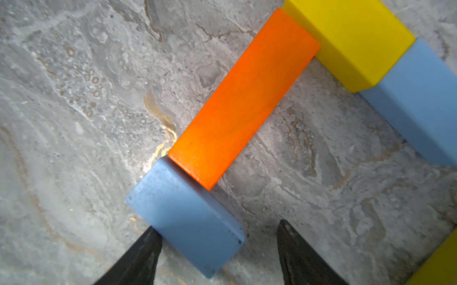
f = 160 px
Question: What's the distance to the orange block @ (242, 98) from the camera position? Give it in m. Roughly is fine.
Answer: About 0.08 metres.

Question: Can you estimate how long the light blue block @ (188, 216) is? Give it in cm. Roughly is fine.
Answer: Approximately 6 centimetres.

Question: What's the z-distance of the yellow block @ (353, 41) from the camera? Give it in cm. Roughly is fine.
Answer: Close to 8 centimetres.

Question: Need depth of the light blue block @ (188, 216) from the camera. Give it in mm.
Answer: Roughly 83 millimetres from the viewpoint.

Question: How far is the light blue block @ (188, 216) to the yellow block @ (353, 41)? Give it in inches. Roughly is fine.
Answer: Around 5 inches, point to point.

